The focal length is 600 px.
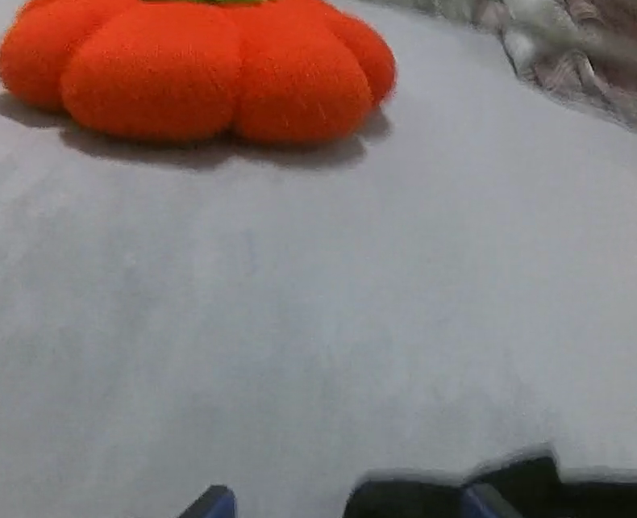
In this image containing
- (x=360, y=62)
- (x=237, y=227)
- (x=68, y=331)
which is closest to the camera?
(x=68, y=331)

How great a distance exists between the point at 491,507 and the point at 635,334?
12.32 inches

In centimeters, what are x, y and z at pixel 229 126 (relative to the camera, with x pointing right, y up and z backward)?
(-7.0, 10.5, -46.4)

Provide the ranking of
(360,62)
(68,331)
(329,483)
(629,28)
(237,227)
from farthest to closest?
(629,28), (360,62), (237,227), (68,331), (329,483)

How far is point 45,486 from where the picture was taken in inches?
7.78

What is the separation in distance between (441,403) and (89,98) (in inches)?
12.74

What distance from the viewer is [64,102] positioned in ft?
1.406

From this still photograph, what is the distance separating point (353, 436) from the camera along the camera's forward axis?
0.253m

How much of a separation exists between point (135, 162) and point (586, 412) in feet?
1.135

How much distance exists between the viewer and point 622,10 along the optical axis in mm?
876

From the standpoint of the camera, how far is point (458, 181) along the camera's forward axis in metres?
0.525

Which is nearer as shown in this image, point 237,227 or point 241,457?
point 241,457

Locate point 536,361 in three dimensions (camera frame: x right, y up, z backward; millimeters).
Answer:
(126, -57, -328)

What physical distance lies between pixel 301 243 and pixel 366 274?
47mm

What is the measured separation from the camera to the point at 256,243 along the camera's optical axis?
368 mm

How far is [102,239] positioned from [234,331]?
0.351 feet

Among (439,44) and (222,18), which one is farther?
(439,44)

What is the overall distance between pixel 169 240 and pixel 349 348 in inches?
5.05

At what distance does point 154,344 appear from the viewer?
0.906 feet

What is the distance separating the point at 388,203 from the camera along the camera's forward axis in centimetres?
45.3

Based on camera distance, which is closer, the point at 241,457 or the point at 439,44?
the point at 241,457

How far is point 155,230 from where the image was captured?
358 millimetres

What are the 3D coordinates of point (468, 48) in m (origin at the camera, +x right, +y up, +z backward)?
(0.293, 0.429, -1.135)
